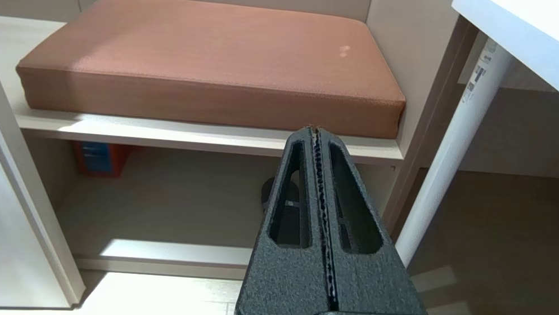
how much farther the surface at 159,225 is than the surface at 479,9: 19.0 inches
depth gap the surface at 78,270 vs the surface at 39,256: 7.1 inches
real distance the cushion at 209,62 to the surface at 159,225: 17.8 inches
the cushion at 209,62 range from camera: 25.7 inches
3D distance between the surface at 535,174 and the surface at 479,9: 45.3 inches
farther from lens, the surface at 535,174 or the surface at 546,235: the surface at 535,174
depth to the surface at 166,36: 28.5 inches
